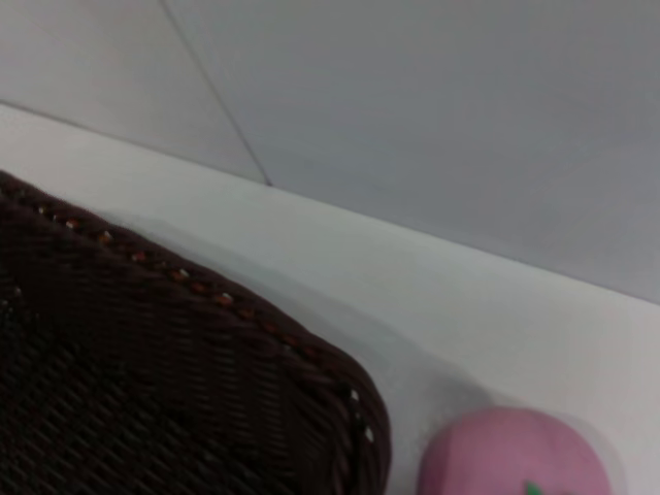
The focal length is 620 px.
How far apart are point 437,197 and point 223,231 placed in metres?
0.15

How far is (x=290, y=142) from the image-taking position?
0.32 m

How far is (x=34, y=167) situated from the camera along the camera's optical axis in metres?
0.45

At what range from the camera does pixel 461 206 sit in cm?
29.7

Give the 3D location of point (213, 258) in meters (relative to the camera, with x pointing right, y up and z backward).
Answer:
(-0.074, -0.006, -0.377)

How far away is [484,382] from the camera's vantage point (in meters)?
0.30

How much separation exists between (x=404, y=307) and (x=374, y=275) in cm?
2.6

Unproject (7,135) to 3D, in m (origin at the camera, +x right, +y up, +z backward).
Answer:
(-0.256, 0.088, -0.491)

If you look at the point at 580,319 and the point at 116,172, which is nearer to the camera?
the point at 580,319

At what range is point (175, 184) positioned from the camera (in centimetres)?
41.2

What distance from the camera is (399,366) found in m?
0.32

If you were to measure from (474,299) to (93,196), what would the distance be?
0.870ft

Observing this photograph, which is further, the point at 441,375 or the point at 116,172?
the point at 116,172

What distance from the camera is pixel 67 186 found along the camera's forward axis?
43.8 cm

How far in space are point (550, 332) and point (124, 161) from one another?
30.6cm

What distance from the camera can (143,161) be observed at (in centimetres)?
43.6

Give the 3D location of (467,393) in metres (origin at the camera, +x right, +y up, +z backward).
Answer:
(0.063, -0.069, -0.300)

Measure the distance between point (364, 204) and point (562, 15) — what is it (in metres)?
0.18

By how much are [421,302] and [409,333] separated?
0.02 meters

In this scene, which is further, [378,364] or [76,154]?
[76,154]

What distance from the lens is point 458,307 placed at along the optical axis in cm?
32.5
